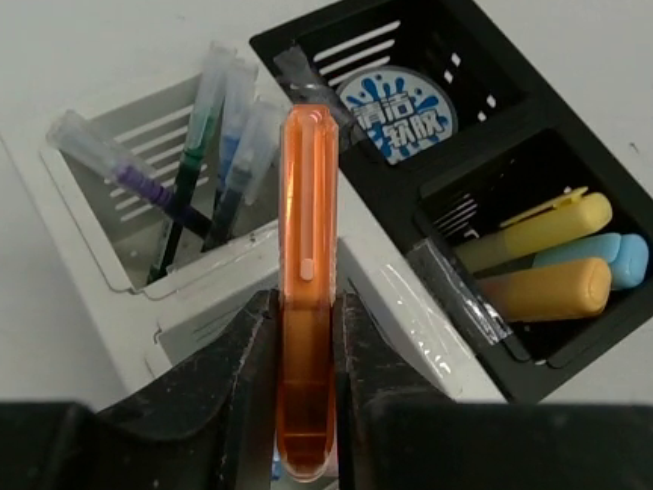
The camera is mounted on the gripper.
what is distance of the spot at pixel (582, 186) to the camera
About 25.3 centimetres from the camera.
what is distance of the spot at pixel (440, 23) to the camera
About 28.5 centimetres from the camera.
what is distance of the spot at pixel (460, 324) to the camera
About 21.5 centimetres from the camera.
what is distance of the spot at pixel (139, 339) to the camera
About 19.8 centimetres from the camera.
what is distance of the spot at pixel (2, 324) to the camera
About 32.4 centimetres from the camera.
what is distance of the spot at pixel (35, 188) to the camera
About 21.7 centimetres from the camera.
